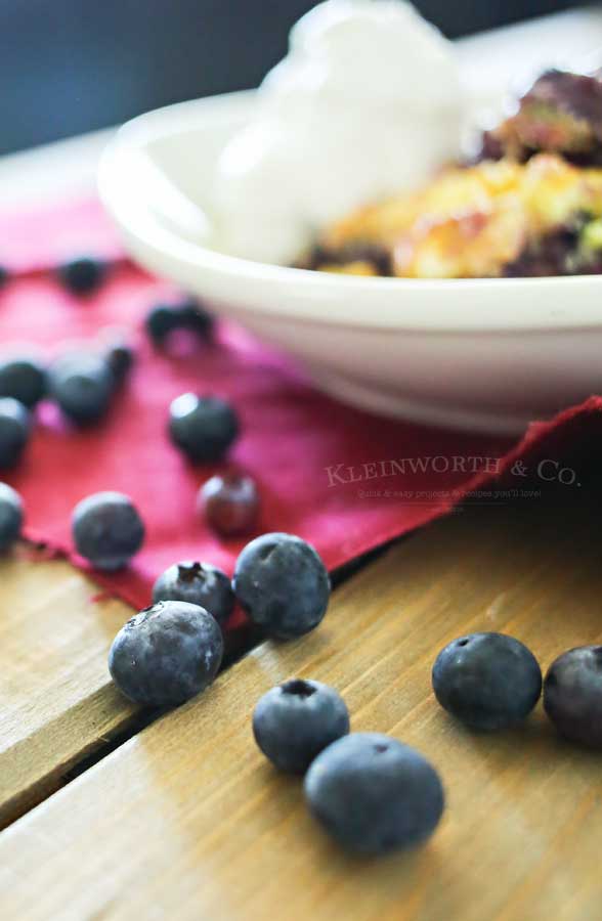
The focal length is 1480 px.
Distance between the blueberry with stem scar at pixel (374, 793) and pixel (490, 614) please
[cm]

5.1

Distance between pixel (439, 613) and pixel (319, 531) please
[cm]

3.0

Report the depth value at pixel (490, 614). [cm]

21.2

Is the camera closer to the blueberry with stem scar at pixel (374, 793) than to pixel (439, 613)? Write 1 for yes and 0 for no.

1

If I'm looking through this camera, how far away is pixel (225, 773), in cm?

18.6

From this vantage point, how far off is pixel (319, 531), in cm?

23.5

